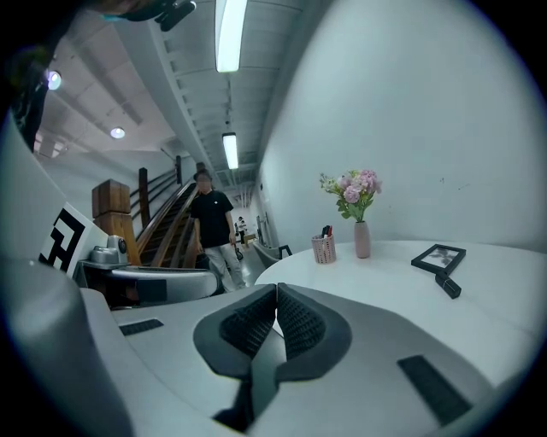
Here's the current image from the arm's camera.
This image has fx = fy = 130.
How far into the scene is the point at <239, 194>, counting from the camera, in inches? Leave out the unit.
172.7

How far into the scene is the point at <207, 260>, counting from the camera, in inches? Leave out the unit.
66.9

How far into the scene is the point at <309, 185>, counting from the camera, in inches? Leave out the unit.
45.1

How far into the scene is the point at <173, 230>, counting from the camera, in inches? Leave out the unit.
40.5

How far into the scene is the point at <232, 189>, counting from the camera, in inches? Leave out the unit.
169.5

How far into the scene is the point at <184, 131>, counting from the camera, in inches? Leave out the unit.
54.4

